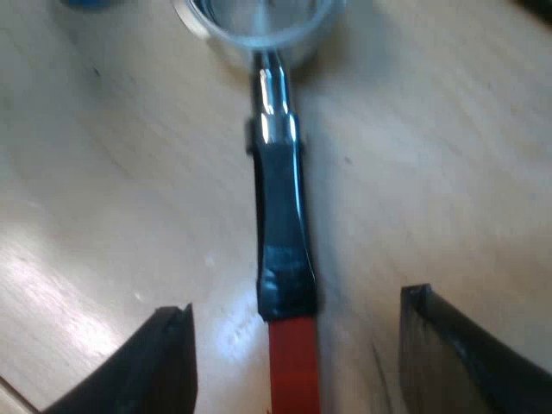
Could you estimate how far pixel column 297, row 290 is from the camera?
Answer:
about 214 mm
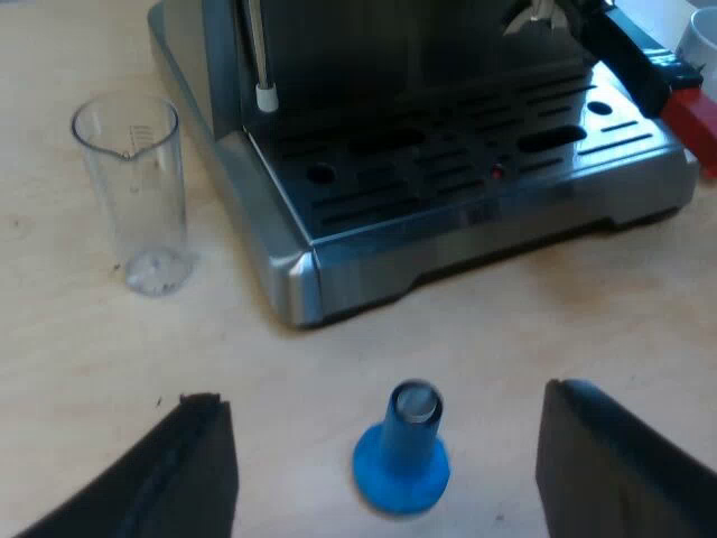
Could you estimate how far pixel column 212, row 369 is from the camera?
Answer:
about 392 mm
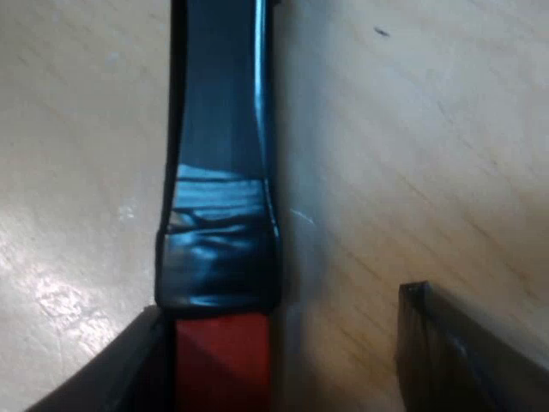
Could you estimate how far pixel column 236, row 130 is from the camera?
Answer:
about 104 mm
